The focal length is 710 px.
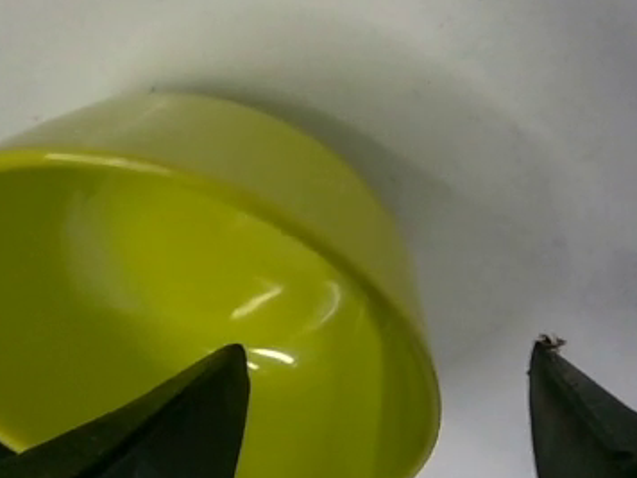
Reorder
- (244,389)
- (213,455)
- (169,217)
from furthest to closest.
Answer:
(169,217)
(244,389)
(213,455)

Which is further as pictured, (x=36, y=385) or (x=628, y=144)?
(x=36, y=385)

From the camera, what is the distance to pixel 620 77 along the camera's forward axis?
0.134 metres

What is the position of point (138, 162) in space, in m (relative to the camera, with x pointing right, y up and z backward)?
(-0.026, 0.011, -0.110)

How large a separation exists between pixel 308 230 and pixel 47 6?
0.082 metres

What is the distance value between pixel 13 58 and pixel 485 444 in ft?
0.564

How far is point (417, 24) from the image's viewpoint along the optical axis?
0.452 feet

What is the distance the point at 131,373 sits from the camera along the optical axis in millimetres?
195

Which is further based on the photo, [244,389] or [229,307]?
[229,307]

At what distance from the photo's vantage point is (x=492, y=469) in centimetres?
23.3

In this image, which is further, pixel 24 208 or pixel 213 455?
pixel 24 208

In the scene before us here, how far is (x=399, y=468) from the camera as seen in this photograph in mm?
154

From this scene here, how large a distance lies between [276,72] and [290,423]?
9.1cm

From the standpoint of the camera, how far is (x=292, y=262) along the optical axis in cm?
18.4

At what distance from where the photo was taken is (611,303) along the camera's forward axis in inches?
6.77

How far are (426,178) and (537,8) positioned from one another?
4.6 centimetres

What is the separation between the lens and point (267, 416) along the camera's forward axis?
0.192 meters

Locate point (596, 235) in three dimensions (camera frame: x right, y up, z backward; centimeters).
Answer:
(6.6, 0.1, -16.0)

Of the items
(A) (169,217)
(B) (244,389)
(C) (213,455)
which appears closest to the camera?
(C) (213,455)

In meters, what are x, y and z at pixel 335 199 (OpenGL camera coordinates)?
(0.003, 0.007, -0.129)

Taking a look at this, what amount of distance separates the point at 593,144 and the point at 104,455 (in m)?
0.111

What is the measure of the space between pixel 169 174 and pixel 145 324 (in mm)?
97

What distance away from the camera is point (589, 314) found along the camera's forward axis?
0.176 m
